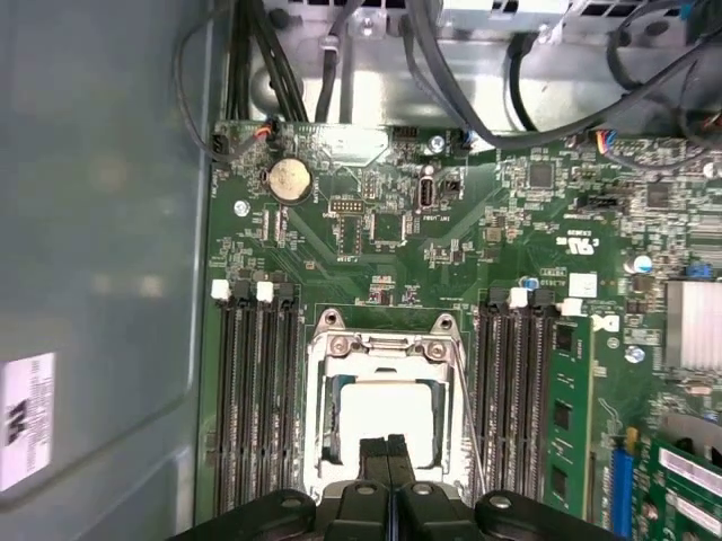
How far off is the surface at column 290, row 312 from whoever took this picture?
around 21.4 centimetres
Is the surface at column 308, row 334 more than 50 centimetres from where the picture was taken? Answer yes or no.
no
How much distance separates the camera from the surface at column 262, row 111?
around 23.8 centimetres
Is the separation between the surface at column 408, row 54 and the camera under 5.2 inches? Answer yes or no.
no
